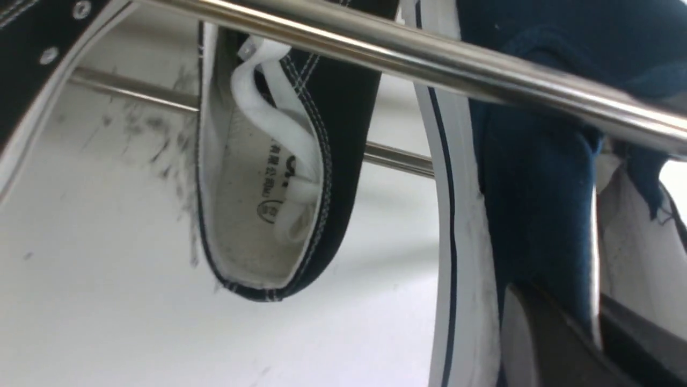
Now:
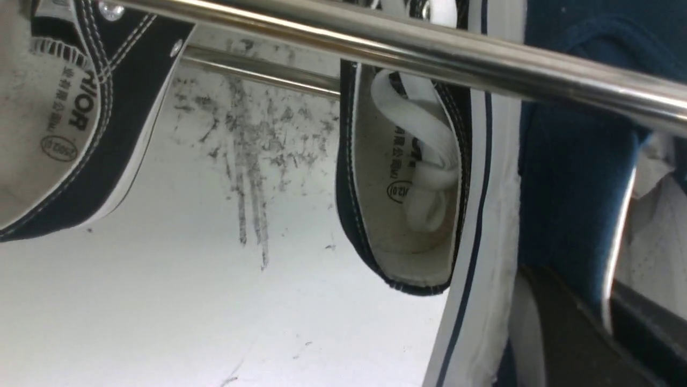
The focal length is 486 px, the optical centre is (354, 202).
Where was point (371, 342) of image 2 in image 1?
[330, 365]
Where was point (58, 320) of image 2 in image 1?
out of view
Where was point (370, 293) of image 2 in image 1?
[327, 311]
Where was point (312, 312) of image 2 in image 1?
[267, 335]
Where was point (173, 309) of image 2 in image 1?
[117, 339]
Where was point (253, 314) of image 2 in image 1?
[204, 340]
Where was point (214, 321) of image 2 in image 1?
[162, 350]
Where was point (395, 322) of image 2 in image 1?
[354, 342]
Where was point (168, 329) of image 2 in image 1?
[111, 360]
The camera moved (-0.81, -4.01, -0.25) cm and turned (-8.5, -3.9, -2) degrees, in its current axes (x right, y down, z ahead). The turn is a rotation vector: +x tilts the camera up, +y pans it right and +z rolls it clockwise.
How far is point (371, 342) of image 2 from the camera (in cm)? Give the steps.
Match in image 1: (330, 365)
Lens distortion: small
With the camera's turn undone = (330, 365) rotated by (8.5, 3.9, 2) degrees = (359, 288)
Parallax in y = 288 - 342 = -54 px
Pixels from centre = 288 - 202 = 86 px
Depth = (focal length * move down - pixels from centre * move ahead) / parallax = (486 * (-4.01) - 86 * (-0.25)) / (-54) = (-1948.86 - (-21.5)) / (-54) = -1927.36 / (-54) = 35.7 cm
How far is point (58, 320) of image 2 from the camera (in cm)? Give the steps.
Match in image 1: out of view, so can't triangulate
Depth by eye: about 34.0 cm
